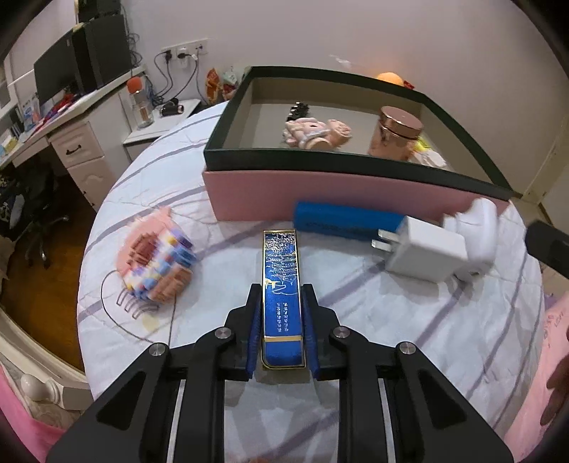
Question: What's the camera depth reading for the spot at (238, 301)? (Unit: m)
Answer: Looks like 0.121 m.

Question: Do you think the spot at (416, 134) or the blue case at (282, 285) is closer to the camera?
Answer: The blue case at (282, 285) is nearer.

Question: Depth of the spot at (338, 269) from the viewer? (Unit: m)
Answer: Approximately 0.137 m.

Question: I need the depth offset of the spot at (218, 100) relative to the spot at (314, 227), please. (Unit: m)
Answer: 0.766 m more distance.

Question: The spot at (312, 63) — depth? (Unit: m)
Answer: It's roughly 0.836 m from the lens.

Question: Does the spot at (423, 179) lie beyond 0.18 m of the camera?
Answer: No

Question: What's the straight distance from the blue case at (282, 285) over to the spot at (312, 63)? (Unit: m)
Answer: ~1.147 m

